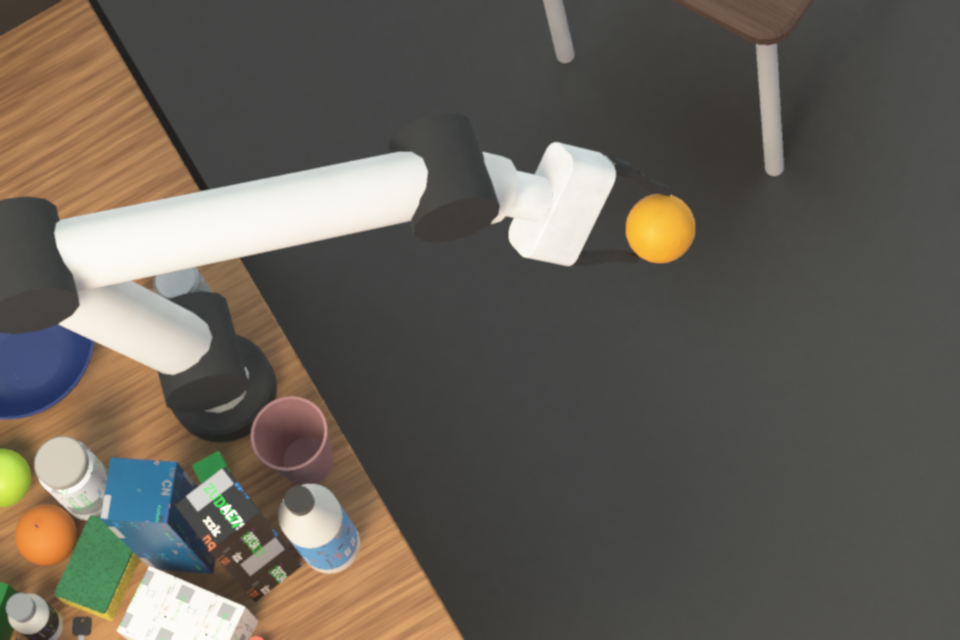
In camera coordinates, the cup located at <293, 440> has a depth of 2.79 meters.
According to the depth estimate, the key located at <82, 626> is 2.75 meters from the camera.
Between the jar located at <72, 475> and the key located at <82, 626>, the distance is 0.19 meters.
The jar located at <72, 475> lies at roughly 2.68 meters from the camera.
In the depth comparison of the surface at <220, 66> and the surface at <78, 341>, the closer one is the surface at <78, 341>.
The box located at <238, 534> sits 2.55 meters from the camera.
